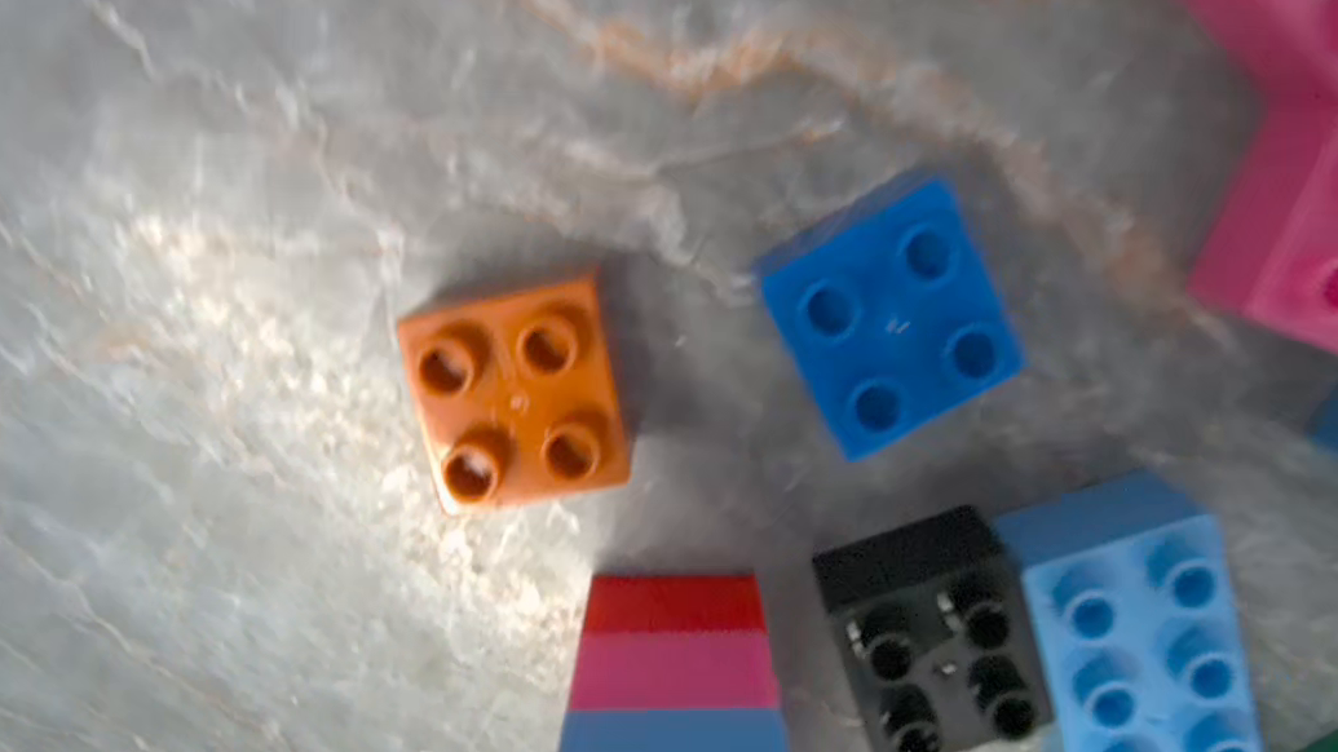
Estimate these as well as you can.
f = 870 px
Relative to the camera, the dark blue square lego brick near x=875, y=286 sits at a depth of 132 millimeters.
